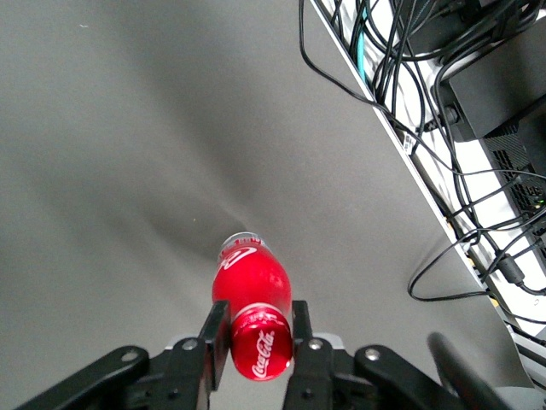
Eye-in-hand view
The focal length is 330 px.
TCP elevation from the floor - 21.1 centimeters
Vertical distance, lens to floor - 36.2 centimeters
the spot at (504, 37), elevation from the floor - 2.5 centimeters
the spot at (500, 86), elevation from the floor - 2.6 centimeters
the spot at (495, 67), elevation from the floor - 2.7 centimeters
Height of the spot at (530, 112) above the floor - 4.1 centimeters
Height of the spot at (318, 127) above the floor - 0.0 centimeters
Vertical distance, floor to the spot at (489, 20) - 3.4 centimeters
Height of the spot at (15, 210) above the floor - 0.0 centimeters
